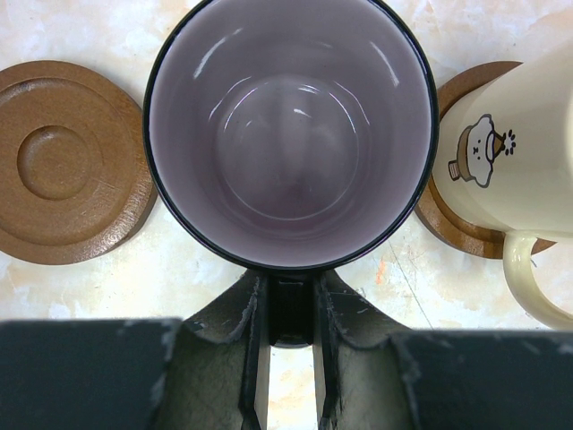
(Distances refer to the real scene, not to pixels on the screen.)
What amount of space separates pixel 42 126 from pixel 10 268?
83 millimetres

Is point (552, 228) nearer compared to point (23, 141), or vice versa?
point (552, 228)

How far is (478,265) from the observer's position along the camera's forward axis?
204 mm

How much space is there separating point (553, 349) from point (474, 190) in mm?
137

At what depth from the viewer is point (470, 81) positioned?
0.189 m

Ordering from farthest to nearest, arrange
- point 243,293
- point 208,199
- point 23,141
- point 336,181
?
point 23,141 > point 336,181 > point 208,199 > point 243,293

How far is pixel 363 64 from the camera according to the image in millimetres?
120

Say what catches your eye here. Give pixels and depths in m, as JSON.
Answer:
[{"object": "cream cup", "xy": [519, 143], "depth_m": 0.119}, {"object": "empty dark brown coaster", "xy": [63, 161], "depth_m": 0.191}, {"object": "translucent purple-grey cup", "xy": [291, 134], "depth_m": 0.148}]

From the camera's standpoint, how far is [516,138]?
0.121 metres

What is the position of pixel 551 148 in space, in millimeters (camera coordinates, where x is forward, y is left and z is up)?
(106, -80, 21)

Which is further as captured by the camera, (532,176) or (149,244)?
(149,244)

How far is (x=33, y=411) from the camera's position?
3.0 centimetres

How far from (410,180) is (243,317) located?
64 mm

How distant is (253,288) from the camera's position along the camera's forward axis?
102 millimetres

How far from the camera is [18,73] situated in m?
0.184

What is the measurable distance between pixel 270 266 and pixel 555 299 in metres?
0.195

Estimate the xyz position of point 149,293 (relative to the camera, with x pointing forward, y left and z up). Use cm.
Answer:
(20.1, 8.2, -4.5)

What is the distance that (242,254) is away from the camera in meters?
0.105
